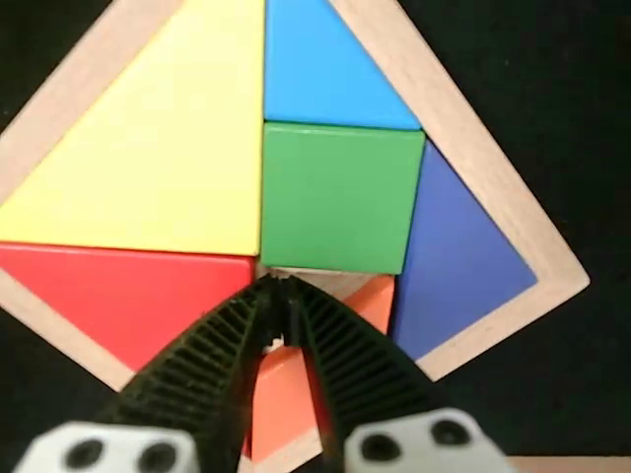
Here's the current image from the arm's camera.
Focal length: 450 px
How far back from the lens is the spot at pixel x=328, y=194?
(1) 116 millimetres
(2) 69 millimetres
1
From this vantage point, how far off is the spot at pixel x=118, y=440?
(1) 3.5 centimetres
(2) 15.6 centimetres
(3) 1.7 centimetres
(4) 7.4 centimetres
4
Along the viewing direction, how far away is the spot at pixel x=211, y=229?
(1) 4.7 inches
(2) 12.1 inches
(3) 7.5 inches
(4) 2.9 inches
1
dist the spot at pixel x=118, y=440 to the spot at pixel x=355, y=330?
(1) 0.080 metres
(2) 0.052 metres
2
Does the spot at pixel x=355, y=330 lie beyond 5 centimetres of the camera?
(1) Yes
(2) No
1
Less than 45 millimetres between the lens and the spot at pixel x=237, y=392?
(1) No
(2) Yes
1
